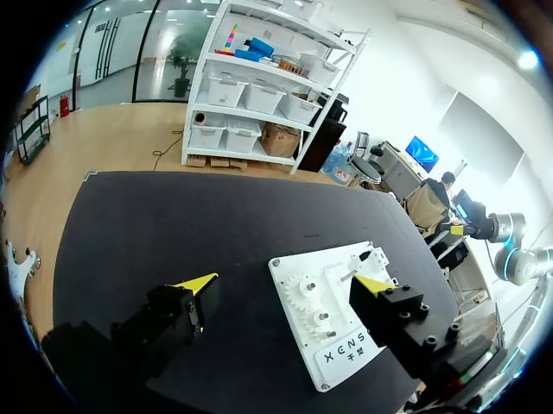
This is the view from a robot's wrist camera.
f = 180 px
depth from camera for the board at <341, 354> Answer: about 21.7 centimeters
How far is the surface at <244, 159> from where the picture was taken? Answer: about 157.2 centimeters
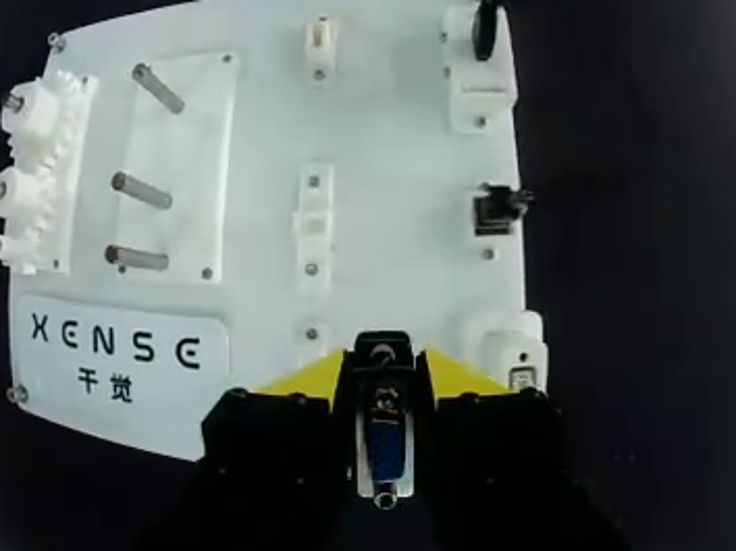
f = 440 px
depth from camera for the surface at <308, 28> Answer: about 19.0 centimeters
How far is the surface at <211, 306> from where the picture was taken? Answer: about 20.3 centimeters
